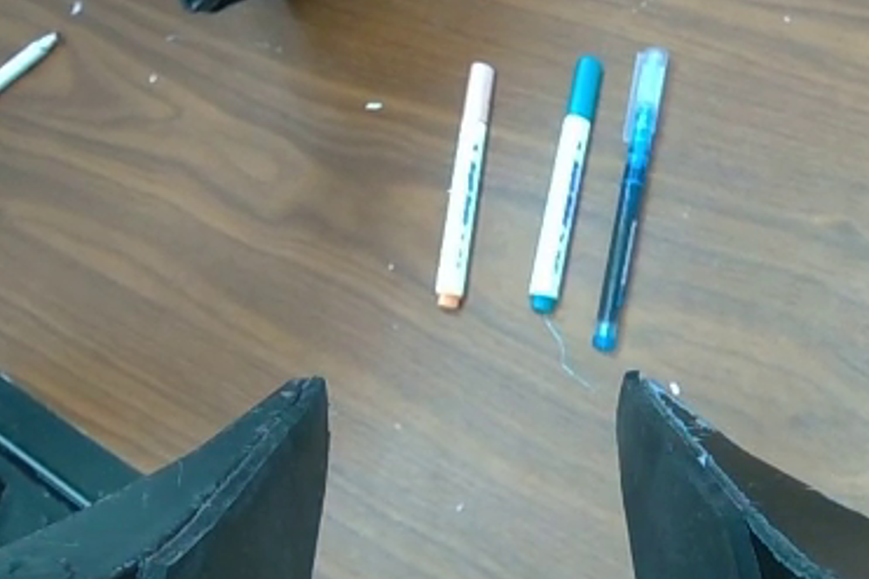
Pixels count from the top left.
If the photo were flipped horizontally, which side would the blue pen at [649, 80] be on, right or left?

left

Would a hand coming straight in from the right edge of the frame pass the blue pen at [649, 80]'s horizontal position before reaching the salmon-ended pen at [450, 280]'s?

yes

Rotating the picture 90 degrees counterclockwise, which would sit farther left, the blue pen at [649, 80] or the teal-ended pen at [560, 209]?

the blue pen

